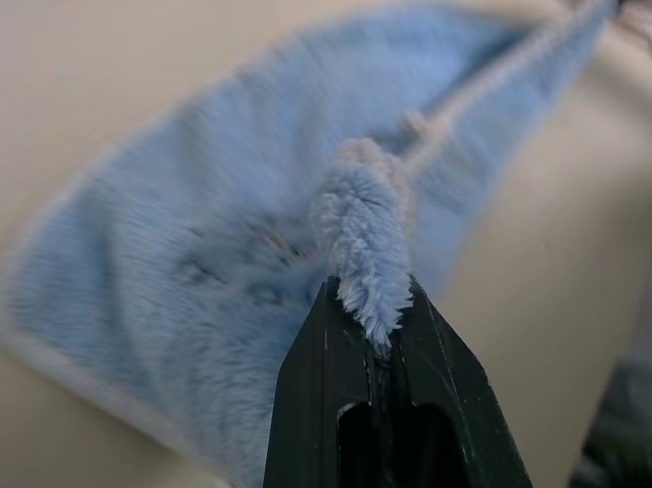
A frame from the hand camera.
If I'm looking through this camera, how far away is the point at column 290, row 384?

That's 6 centimetres.

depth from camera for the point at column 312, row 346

Looks like 7 centimetres.

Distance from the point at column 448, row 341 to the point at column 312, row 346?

Roughly 2 centimetres in a straight line.

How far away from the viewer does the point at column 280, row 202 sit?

I'd estimate 16 centimetres.

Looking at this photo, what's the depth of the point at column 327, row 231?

Its depth is about 7 centimetres.

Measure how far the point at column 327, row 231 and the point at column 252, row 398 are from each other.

Just about 4 centimetres.

